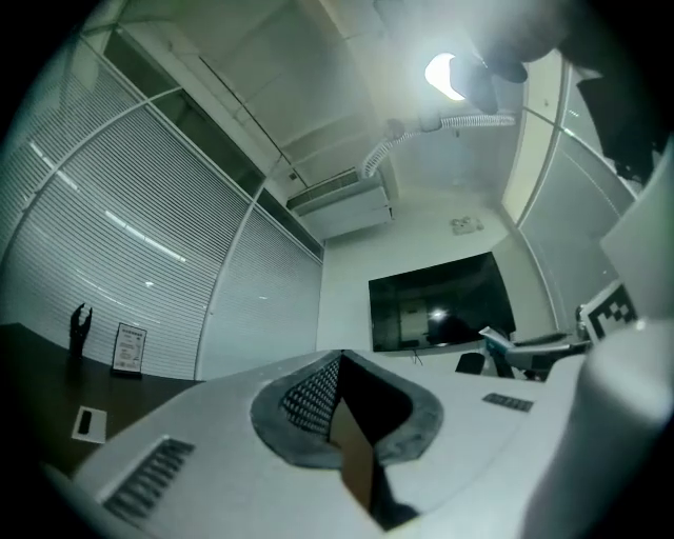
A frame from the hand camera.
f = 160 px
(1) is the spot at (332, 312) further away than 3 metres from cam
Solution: No.
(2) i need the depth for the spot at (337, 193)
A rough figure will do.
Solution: 1.7 metres.
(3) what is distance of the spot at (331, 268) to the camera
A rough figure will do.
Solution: 2.2 metres.
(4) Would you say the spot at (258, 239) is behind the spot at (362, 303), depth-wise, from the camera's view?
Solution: No.
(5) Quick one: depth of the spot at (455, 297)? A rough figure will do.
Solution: 1.2 metres.
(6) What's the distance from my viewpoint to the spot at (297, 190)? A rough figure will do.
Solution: 2.0 metres.
